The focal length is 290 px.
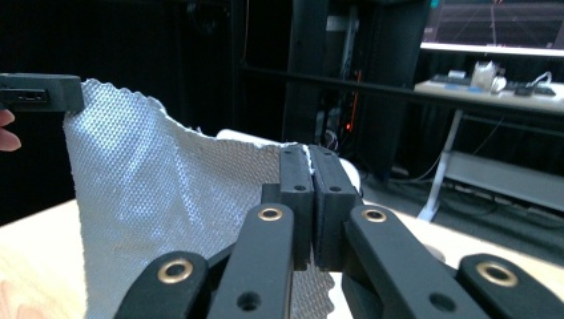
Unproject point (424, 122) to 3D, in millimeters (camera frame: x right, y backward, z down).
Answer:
(925, -1858, -234)

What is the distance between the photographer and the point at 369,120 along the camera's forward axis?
1950 millimetres

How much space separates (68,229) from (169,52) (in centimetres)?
106.9

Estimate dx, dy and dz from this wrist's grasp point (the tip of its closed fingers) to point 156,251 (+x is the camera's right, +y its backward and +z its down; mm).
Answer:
(-93, -82, 56)

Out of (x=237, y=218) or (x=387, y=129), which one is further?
(x=387, y=129)

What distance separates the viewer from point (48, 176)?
1104mm

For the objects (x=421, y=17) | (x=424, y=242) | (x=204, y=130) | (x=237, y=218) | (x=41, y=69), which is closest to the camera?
(x=237, y=218)

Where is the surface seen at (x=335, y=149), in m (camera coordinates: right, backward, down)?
(0.374, -1.993, -0.067)

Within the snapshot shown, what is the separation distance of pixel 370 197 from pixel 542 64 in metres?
1.05

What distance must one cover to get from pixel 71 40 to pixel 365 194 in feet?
5.34

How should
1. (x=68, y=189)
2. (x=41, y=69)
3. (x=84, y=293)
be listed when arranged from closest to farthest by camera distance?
(x=84, y=293), (x=41, y=69), (x=68, y=189)

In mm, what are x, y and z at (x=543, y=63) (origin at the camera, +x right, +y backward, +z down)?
(1232, -1353, -453)

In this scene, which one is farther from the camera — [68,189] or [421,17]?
[421,17]

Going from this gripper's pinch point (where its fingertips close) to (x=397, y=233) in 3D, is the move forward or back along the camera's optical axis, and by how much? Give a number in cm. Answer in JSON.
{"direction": "back", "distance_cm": 4.9}

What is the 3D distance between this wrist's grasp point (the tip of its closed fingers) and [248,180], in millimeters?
59

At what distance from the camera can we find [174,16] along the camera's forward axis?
50.89 inches

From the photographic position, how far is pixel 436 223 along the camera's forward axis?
1.54 m

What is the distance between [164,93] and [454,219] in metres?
1.65

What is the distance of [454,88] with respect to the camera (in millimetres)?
1126

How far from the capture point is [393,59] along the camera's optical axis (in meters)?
1.63

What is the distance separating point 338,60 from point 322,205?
2.09 meters

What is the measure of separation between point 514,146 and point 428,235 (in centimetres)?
157.8

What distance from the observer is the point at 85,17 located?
1055mm

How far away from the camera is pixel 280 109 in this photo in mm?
1538

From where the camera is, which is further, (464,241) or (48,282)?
(464,241)

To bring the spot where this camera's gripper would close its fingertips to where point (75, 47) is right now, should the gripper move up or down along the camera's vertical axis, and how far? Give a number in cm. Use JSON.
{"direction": "up", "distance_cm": 42.2}

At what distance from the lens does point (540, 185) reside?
1.30m
